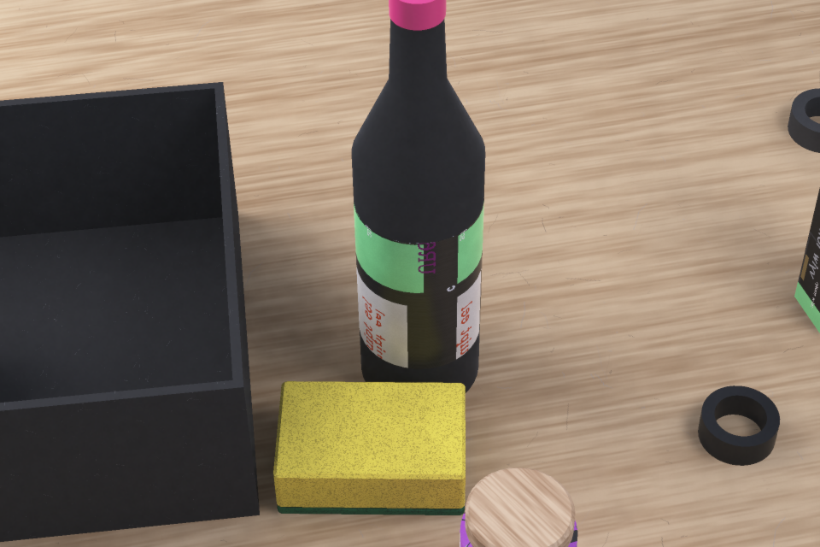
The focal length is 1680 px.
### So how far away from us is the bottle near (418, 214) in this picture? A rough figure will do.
937 mm

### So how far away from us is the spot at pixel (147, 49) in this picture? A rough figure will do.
1313 mm

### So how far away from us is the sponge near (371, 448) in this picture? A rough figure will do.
994 mm

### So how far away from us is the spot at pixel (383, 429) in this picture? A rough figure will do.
1003 mm

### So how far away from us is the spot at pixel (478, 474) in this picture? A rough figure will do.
1028 mm

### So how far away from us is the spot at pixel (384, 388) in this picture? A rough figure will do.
1025 mm

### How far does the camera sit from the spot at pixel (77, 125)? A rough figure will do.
1104 mm

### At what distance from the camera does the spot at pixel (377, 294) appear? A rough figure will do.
999 mm

